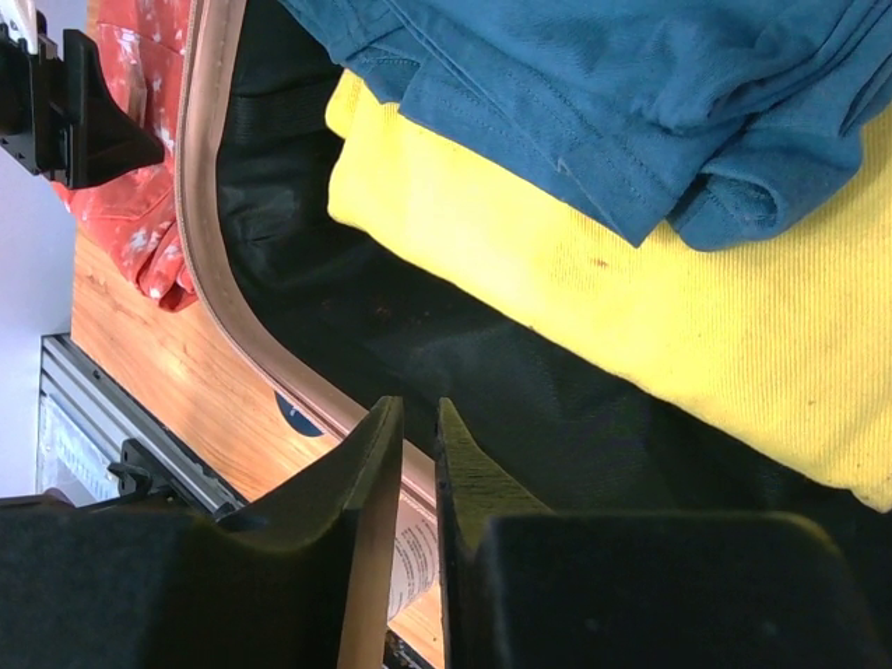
In this wrist-camera image, is the blue garment @ x=677, y=111 closer to the camera than the red garment @ x=125, y=210 or farther from it?
closer

Is the end effector's horizontal position to the left of the blue garment @ x=677, y=111?
yes

In the picture, would the red garment @ x=125, y=210 be moved right or left to get to the blue garment @ x=677, y=111?
right

